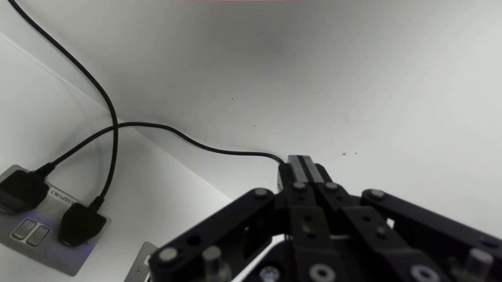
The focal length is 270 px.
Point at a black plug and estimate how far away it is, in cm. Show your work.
Position in the image: (82, 223)
Edge pixels: (76, 202), (87, 241)
Apparent size = sqrt((87 - 76)^2 + (241 - 202)^2) = 41 px
True size: about 5.3 cm
Depth = focal length * true size / apparent size = 270 * 5.3 / 41 = 34.9 cm
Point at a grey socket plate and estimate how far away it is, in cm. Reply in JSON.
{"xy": [63, 257], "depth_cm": 33.8}
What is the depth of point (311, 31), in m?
0.341
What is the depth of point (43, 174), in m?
0.357
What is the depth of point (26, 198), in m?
0.329
